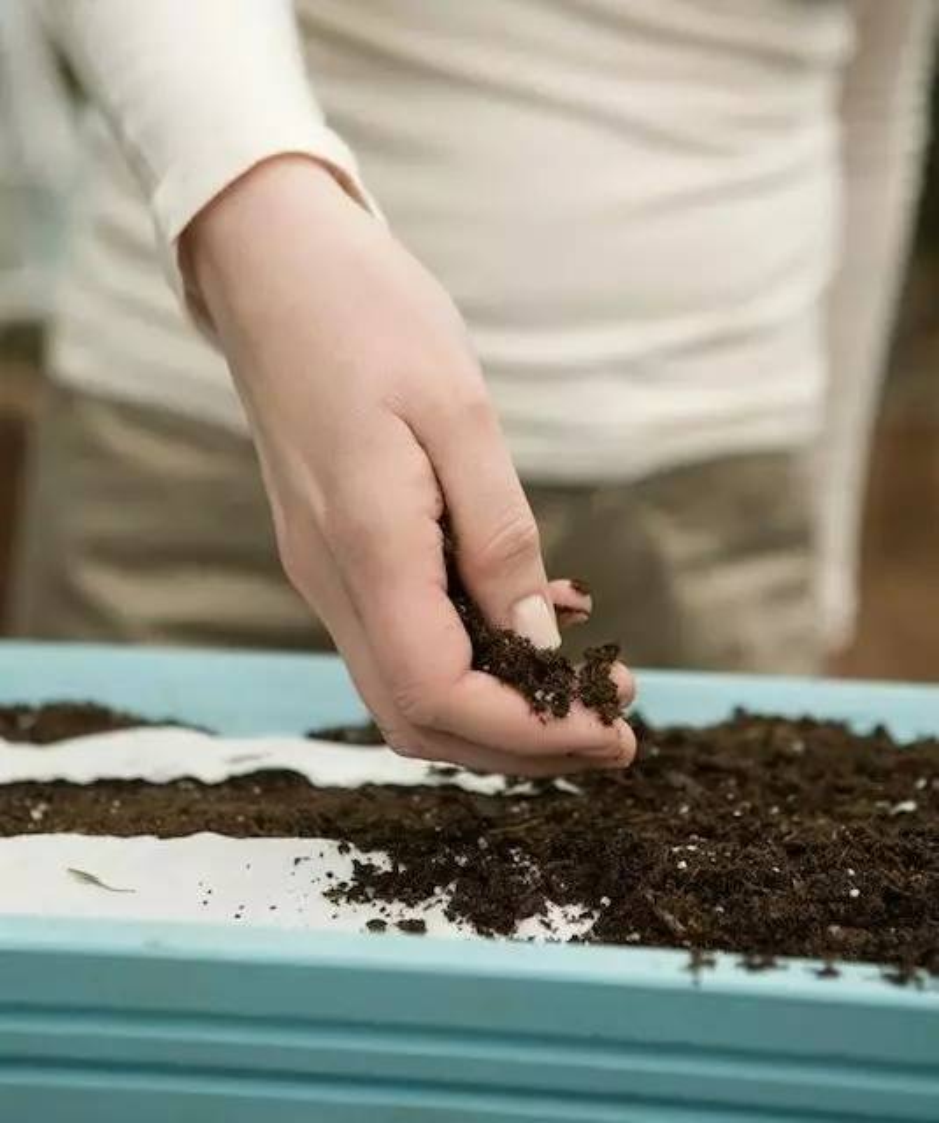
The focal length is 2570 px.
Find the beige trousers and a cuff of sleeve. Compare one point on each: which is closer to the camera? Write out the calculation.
Beige trousers: at (223, 578), depth ≈ 111.8 cm
Cuff of sleeve: at (227, 172), depth ≈ 72.7 cm
Comparison: 72.7 < 111.8
Closer to the camera: cuff of sleeve
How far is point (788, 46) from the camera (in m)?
1.076
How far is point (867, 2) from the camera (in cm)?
118.8
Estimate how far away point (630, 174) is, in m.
1.057
